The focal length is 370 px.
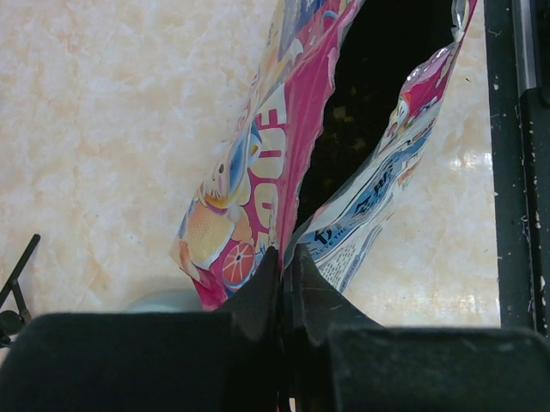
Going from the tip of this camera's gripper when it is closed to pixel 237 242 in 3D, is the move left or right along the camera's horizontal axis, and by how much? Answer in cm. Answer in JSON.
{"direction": "left", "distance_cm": 2.3}

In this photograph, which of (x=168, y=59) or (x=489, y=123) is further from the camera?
(x=168, y=59)

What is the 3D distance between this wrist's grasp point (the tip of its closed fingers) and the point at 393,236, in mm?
276

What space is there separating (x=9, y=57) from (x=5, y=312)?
1.160ft

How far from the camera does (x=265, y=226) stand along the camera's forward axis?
154 millimetres

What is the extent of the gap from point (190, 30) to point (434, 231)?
1.275 feet

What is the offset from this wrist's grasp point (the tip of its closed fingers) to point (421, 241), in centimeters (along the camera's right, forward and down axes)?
(15.1, 24.2, 1.9)

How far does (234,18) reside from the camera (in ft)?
1.551

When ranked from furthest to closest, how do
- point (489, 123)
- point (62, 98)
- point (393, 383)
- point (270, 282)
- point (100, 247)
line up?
1. point (62, 98)
2. point (100, 247)
3. point (489, 123)
4. point (270, 282)
5. point (393, 383)

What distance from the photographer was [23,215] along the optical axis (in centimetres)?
48.1

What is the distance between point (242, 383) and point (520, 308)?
0.422 meters

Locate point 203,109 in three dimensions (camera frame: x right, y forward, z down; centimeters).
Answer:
(-8.8, 46.0, -11.9)

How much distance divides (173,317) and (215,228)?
0.510 ft

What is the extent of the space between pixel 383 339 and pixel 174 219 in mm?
430

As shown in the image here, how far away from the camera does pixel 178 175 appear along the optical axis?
0.451 metres

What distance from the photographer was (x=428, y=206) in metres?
0.395

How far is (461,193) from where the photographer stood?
0.391 metres

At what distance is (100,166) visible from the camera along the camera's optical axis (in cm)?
47.2

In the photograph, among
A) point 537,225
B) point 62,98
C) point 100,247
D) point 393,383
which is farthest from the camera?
point 62,98

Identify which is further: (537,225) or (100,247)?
(100,247)

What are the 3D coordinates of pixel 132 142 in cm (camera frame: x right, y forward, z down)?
(-17.7, 47.0, -8.0)

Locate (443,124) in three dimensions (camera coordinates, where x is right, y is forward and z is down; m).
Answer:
(0.189, 0.406, -0.092)

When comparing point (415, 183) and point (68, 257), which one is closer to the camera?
point (415, 183)

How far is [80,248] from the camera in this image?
459 mm

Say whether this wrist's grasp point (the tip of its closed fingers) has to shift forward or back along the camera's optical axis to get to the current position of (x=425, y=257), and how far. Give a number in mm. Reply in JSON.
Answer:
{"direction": "forward", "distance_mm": 238}

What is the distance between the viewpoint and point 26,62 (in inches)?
20.43

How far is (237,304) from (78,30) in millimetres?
561
